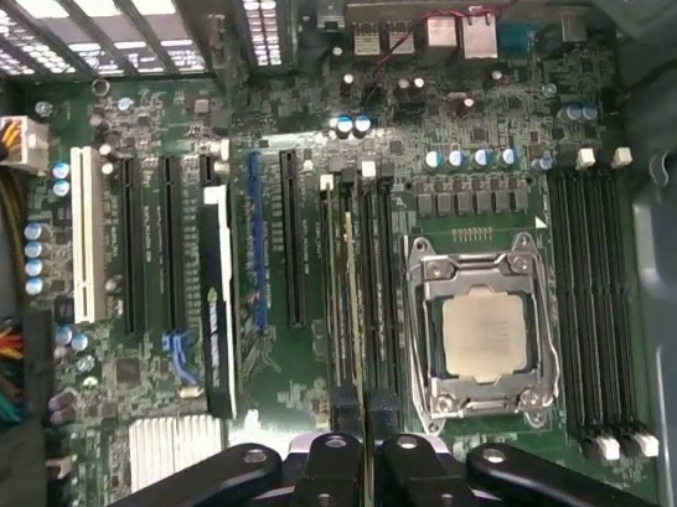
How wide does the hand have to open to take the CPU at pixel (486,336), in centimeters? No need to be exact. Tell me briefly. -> The CPU at pixel (486,336) is roughly 4 centimeters across.
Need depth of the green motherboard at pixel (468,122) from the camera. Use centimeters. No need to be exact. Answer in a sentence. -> In this image, the depth of the green motherboard at pixel (468,122) is roughly 27 centimeters.
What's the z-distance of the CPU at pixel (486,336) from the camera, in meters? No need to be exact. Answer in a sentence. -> Seen from the camera, the CPU at pixel (486,336) lies at a depth of 0.25 meters.
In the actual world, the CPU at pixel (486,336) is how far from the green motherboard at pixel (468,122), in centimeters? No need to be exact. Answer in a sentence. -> In the real scene, the CPU at pixel (486,336) and the green motherboard at pixel (468,122) are separated by 11 centimeters, point to point.
